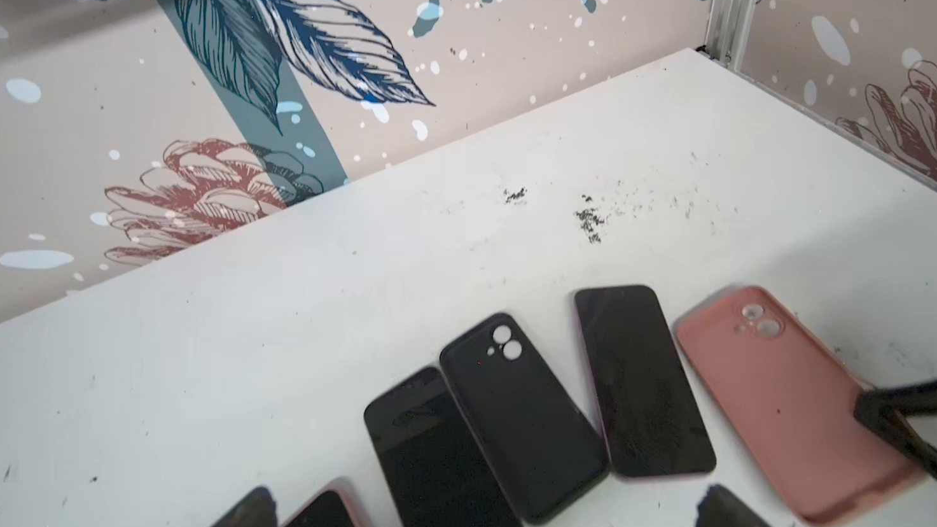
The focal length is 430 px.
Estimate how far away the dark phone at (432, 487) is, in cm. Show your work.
Actual size ≈ 6.9 cm
Opposite edges: (397, 507), (485, 460)
Apparent size = √((485 − 397)² + (507 − 460)²) = 100 px
Distance from the camera = focal length × actual size ÷ apparent size = 430 × 6.9 ÷ 100 = 29.7 cm
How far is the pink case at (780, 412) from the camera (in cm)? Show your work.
Actual size ≈ 7.9 cm
Opposite edges: (742, 439), (845, 368)
Apparent size = √((845 − 742)² + (439 − 368)²) = 125 px
Distance from the camera = focal length × actual size ÷ apparent size = 430 × 7.9 ÷ 125 = 27.2 cm
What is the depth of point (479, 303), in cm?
40.9
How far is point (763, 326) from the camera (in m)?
0.32
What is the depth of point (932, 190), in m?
0.39
